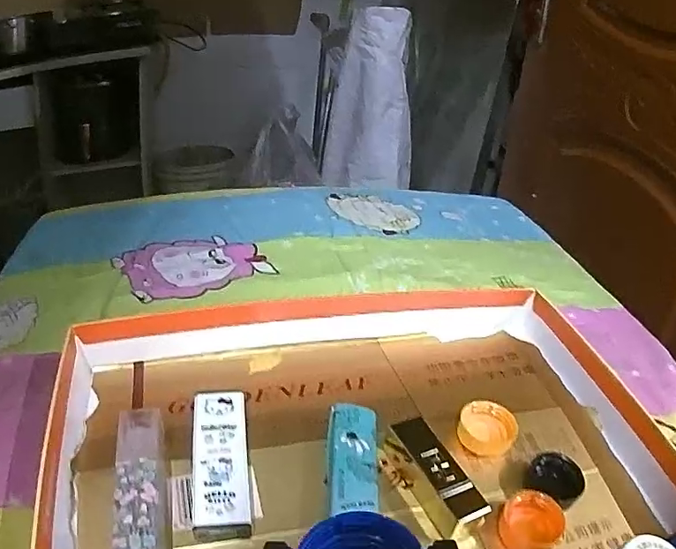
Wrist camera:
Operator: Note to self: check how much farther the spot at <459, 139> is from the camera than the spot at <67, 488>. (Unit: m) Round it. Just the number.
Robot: 1.3
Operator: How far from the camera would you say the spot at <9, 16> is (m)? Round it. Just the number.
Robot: 1.6
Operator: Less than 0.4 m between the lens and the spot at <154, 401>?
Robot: yes
